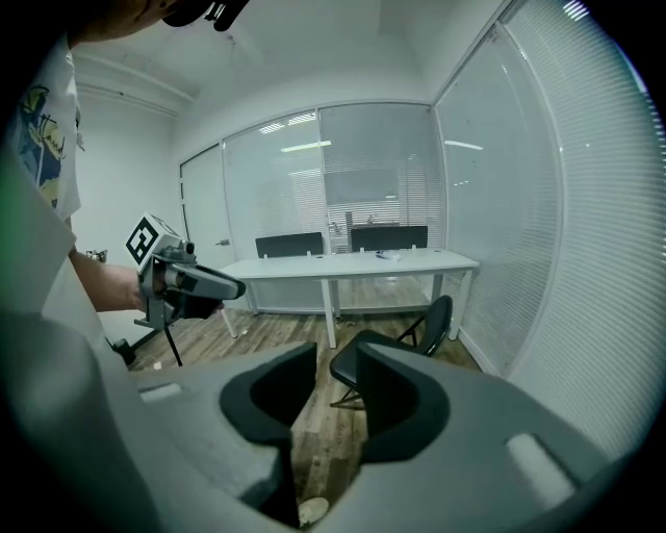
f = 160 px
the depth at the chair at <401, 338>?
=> 86 centimetres.
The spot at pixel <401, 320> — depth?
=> 165 centimetres.
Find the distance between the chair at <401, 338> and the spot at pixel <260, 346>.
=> 134 centimetres.
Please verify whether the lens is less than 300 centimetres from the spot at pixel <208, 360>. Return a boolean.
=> True
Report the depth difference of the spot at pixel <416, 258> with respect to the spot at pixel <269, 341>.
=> -24 centimetres.
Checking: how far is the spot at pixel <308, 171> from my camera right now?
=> 148 centimetres.
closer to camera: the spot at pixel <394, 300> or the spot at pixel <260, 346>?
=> The spot at pixel <260, 346>.
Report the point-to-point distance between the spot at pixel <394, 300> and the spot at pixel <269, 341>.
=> 151 centimetres.
